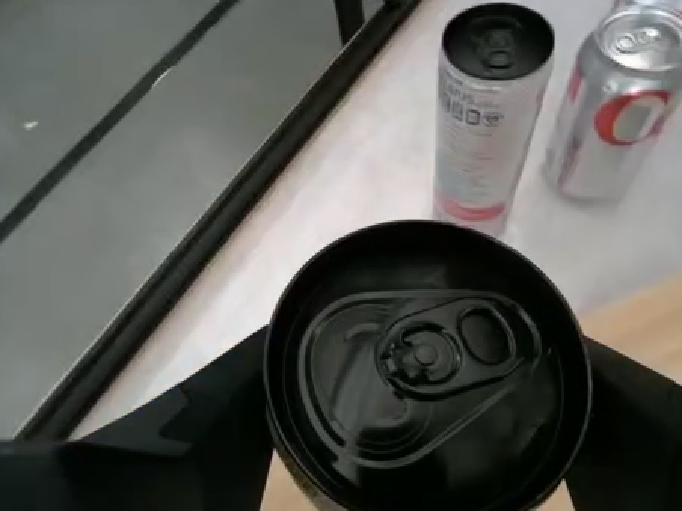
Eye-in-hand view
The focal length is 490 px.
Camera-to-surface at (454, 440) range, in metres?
0.08 meters

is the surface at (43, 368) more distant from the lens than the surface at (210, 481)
yes

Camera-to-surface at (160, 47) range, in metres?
1.92 meters

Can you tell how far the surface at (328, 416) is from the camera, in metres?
0.08 meters

